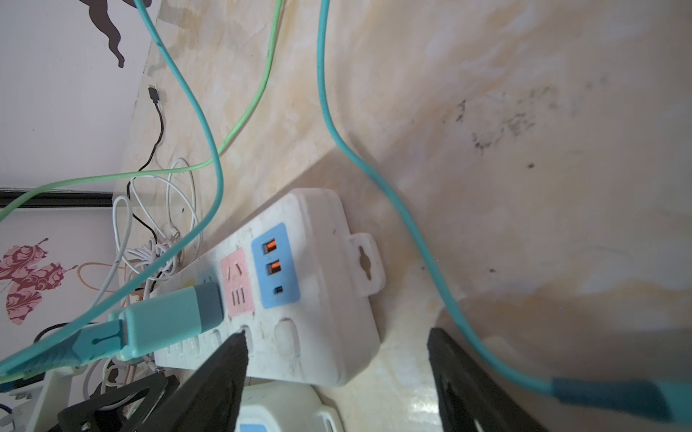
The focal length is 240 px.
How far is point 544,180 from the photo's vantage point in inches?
2.96

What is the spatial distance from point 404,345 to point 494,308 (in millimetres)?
41

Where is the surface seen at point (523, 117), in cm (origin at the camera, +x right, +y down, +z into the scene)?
(6.1, -2.7, 7.9)

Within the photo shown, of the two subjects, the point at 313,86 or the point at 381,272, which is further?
the point at 313,86

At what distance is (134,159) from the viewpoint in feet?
1.601

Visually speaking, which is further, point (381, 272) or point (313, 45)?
point (313, 45)

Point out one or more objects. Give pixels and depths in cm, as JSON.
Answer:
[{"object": "vacant pink socket", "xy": [235, 281], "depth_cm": 14.4}]

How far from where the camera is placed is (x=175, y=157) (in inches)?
12.30

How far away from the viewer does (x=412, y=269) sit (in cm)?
10.4

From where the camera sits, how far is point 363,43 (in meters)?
0.119

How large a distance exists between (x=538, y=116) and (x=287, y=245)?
10.3cm

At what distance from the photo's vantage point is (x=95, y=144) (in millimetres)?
578

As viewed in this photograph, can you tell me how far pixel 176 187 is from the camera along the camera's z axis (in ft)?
1.019

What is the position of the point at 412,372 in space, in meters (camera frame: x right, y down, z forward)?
(0.033, 0.068, 0.105)

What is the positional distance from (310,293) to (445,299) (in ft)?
0.175

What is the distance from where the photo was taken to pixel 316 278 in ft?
0.325

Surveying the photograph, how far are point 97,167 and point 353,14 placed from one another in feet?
2.687

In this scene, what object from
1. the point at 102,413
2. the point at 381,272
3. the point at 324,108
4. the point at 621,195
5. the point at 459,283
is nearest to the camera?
the point at 621,195
